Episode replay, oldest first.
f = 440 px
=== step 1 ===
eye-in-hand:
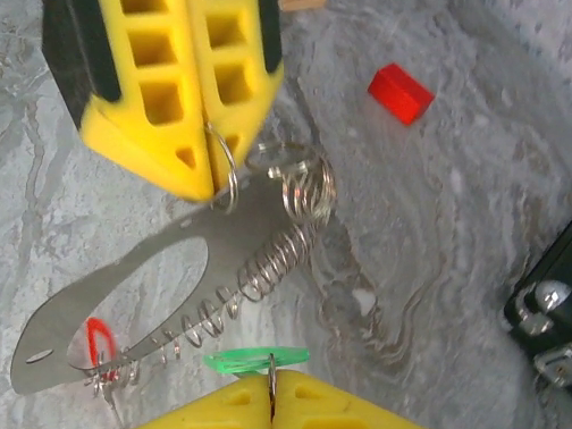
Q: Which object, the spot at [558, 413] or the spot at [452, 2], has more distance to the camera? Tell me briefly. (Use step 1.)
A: I'd go with the spot at [452, 2].
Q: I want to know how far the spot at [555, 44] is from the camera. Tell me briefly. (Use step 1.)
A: Maybe 62.9 centimetres.
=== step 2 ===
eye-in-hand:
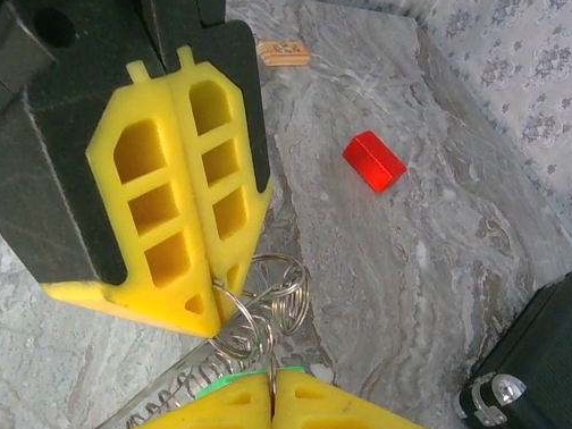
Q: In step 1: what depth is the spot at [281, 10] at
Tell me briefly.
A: Roughly 53.1 centimetres.
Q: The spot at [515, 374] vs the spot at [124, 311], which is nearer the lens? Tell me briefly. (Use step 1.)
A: The spot at [124, 311], by the look of it.
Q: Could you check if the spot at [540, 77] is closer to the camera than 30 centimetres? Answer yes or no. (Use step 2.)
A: No
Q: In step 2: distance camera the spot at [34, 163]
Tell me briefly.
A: Depth: 6.9 centimetres.
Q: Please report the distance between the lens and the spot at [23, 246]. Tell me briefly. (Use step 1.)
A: Estimated at 29.9 centimetres.
